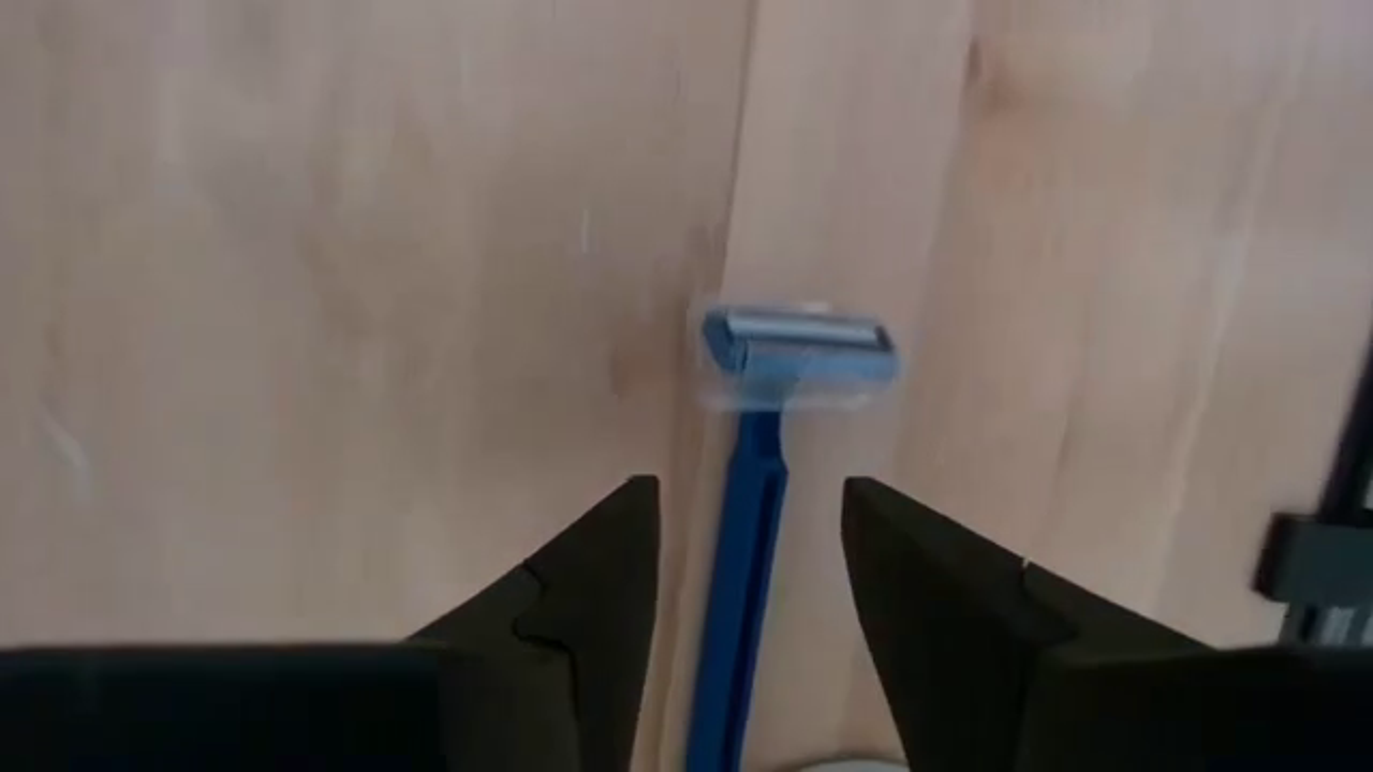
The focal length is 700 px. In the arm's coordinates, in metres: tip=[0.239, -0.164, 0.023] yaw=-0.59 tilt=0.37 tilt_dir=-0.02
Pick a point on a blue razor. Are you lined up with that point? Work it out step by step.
Blue razor: pixel (766, 429)
Going straight down, the gripper lands at: (690, 462)
Gap right in the picture ≈ 0.016 m
Gap up in the picture ≈ 0.006 m
Picture right, in the arm's axes = (cos(yaw), sin(yaw)) = (cos(-0.59), sin(-0.59)) = (0.831, -0.556)
Picture up, in the arm's axes = (-sin(yaw), cos(yaw)) = (0.556, 0.831)
Move = gap right × picture right + gap up × picture up = 0.016 × (0.831, -0.556) + 0.006 × (0.556, 0.831) = (0.017, -0.004) m
Target = tip + move = (0.239, -0.164) + (0.017, -0.004) = (0.256, -0.168) m
Distance to move = √(0.017² + (-0.004)²) = 0.017 m
Lined up (within 0.02 m)? 0.017 < 0.02, so yes
